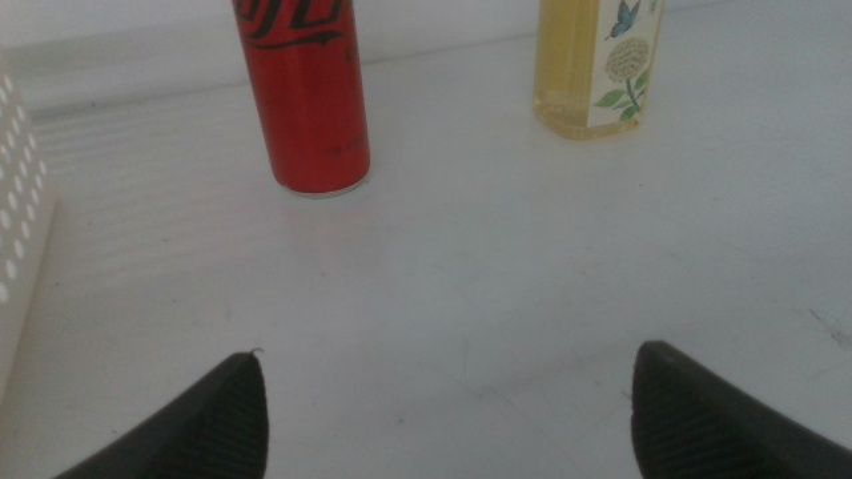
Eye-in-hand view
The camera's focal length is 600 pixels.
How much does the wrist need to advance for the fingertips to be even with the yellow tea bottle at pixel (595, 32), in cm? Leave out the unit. 24.6
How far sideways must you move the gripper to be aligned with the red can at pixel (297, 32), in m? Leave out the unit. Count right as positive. -0.060
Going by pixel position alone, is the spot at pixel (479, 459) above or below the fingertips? below
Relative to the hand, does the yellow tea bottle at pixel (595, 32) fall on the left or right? right
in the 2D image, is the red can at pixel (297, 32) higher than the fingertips yes
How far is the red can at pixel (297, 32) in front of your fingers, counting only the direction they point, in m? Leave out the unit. 0.180
